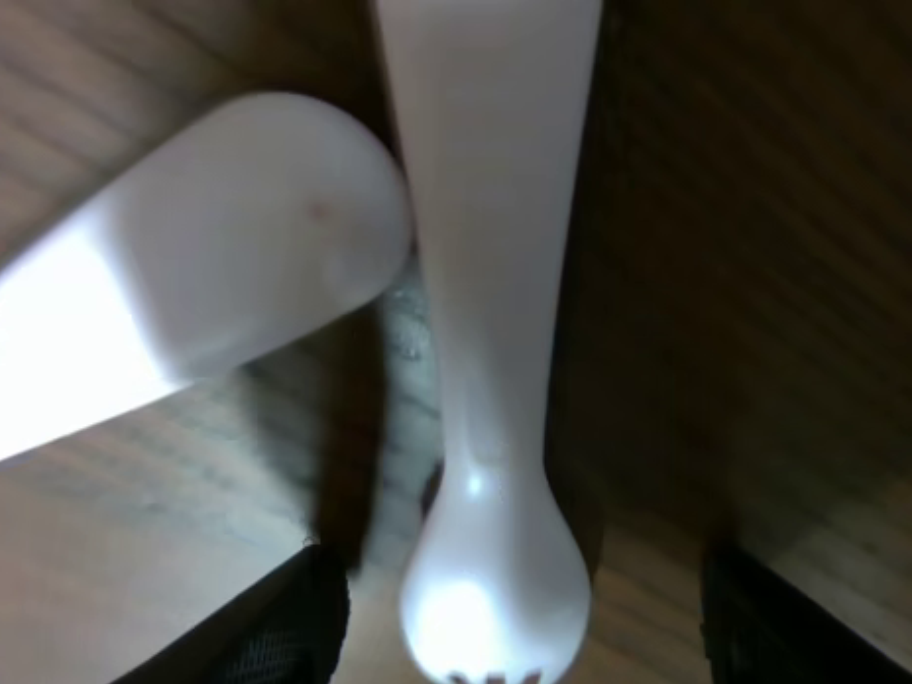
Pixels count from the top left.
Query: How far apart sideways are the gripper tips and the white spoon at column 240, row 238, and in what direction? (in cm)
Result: 2.8 cm to the left
